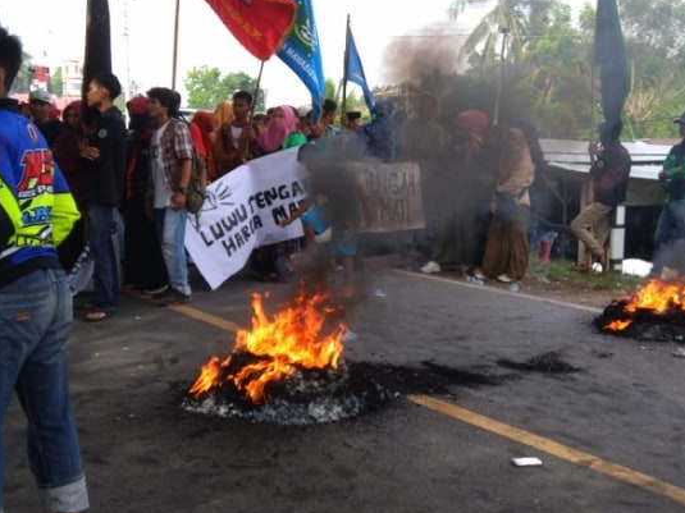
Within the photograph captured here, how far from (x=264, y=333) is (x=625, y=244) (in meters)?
13.6

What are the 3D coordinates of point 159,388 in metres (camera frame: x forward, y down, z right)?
(5.40, 0.84, -1.16)

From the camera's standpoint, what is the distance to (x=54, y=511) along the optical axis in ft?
11.0

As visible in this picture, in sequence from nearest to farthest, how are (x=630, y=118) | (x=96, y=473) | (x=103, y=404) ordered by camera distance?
(x=96, y=473)
(x=103, y=404)
(x=630, y=118)

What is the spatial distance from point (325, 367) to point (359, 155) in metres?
4.12

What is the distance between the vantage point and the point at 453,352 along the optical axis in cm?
641

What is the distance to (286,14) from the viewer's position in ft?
28.1

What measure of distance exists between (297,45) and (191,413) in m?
5.35

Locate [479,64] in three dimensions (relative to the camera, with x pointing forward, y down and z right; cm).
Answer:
(915, -207, 147)

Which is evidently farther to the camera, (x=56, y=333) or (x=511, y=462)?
(x=511, y=462)

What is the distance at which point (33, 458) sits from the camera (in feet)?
11.1

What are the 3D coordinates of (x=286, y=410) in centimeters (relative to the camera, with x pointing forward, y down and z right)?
(481, 87, -32)

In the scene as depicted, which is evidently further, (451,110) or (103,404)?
(451,110)

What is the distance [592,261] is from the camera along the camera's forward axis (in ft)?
34.7

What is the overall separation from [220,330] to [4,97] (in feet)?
13.0

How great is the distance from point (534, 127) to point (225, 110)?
3540 mm

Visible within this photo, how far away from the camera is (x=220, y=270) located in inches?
343

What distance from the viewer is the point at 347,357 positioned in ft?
20.1

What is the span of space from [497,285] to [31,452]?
22.1ft

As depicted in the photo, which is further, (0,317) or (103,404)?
(103,404)

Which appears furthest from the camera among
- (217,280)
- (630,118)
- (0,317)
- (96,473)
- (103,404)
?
(630,118)

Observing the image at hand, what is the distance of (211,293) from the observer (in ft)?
28.1

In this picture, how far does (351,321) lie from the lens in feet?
23.5
